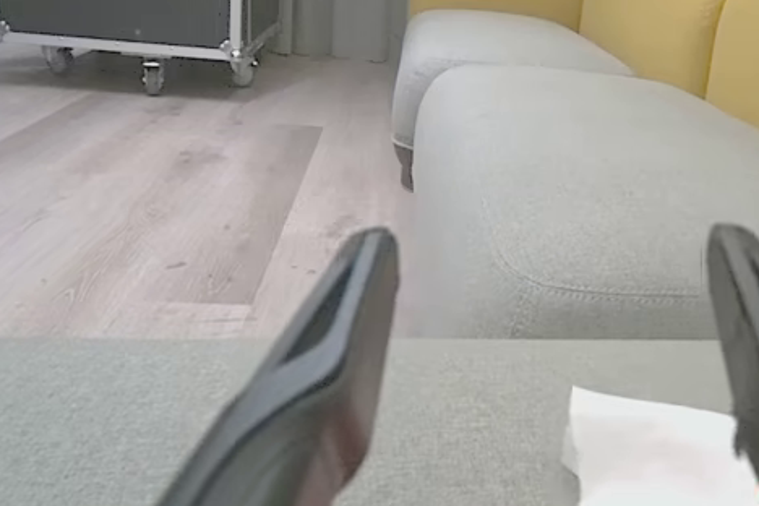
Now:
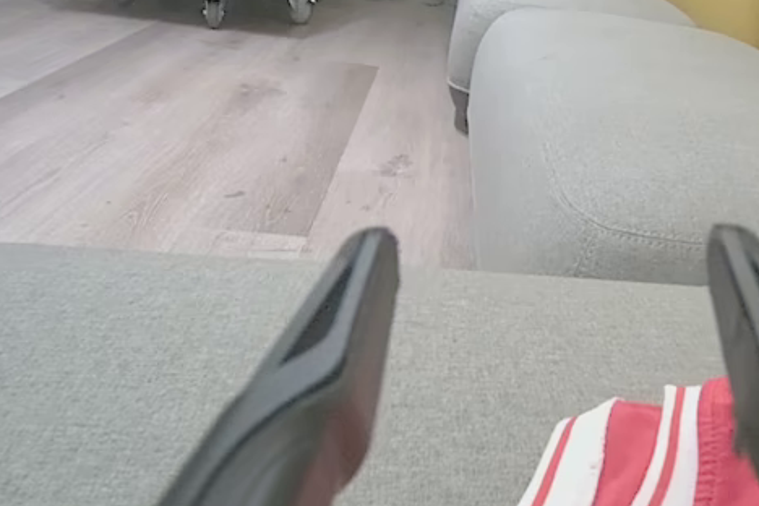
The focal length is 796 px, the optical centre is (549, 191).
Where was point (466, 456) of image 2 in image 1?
out of view
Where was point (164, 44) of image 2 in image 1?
[102, 114]
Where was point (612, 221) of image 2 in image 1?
[547, 278]
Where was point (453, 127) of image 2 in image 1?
[399, 185]
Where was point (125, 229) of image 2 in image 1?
[62, 307]
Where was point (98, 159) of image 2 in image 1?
[33, 236]
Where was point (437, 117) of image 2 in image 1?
[382, 175]
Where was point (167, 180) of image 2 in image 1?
[106, 254]
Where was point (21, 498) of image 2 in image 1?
out of view
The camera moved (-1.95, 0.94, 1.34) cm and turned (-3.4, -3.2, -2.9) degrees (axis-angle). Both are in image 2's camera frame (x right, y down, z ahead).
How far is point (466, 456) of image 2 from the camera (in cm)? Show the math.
Same point in image 1: out of view, so can't triangulate
Depth ≈ 28.8 cm
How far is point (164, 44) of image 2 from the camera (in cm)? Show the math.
Same point in image 1: (102, 114)
Lens distortion: small
Without the rotation = (102, 114) rotated by (3.4, 3.2, 2.9) degrees = (161, 48)
Shift in y = 48 - 44 = 4 px, too small to triangulate
Depth ≈ 219.5 cm
